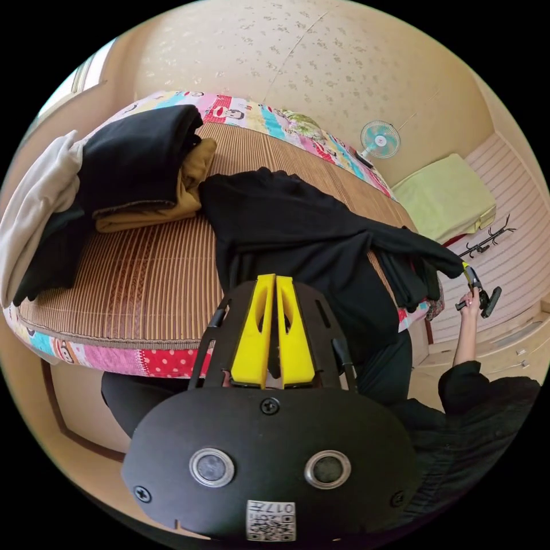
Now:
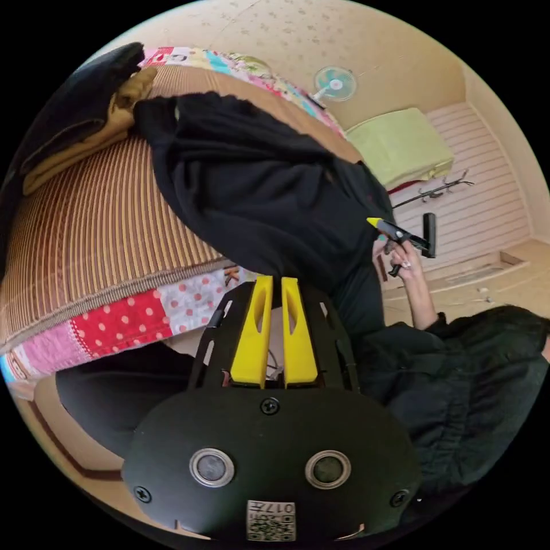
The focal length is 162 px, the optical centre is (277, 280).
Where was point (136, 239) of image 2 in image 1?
[201, 311]
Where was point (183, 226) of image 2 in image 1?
hidden
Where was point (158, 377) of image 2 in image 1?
hidden
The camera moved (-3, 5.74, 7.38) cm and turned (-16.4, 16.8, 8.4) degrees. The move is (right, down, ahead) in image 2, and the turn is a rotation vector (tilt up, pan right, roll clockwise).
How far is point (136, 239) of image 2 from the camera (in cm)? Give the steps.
Match in image 1: (201, 311)
Lens distortion: too large to triangulate
Estimated depth ≈ 14.8 cm
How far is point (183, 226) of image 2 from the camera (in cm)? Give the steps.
Match in image 1: hidden, so can't triangulate
Estimated depth ≈ 18.8 cm
